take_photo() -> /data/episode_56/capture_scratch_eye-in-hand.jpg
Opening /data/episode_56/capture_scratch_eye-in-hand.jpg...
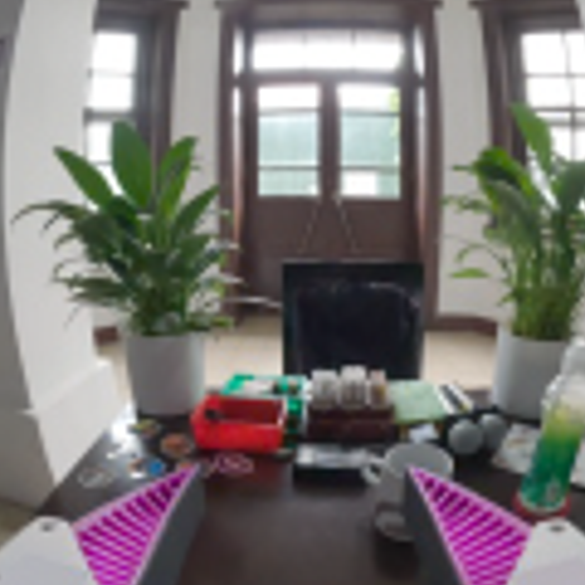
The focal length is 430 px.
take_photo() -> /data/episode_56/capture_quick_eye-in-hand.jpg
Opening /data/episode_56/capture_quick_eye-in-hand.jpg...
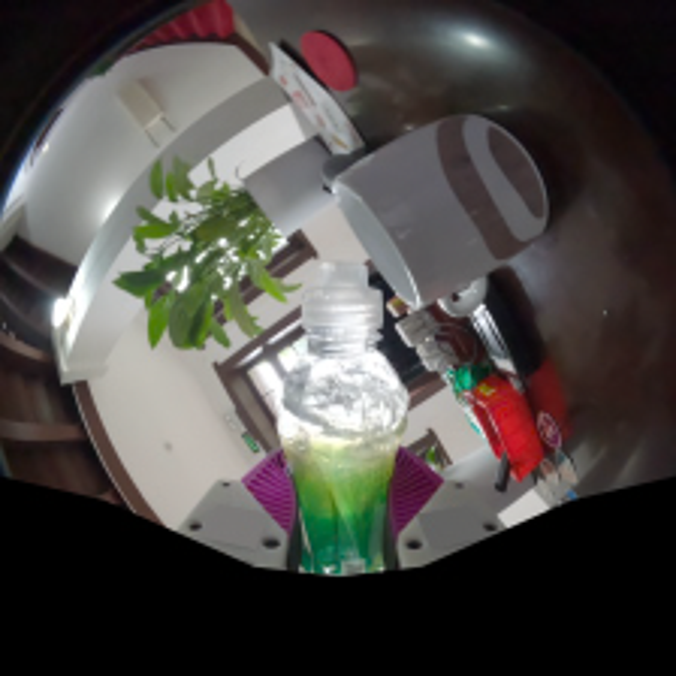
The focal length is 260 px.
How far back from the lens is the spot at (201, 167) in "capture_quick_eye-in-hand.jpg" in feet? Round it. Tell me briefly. 3 feet, roughly.
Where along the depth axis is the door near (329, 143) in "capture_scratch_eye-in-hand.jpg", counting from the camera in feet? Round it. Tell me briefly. 12 feet from the camera.
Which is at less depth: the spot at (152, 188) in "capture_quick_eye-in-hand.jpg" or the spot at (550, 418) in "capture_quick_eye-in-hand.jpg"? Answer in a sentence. I'd say the spot at (550, 418) in "capture_quick_eye-in-hand.jpg".
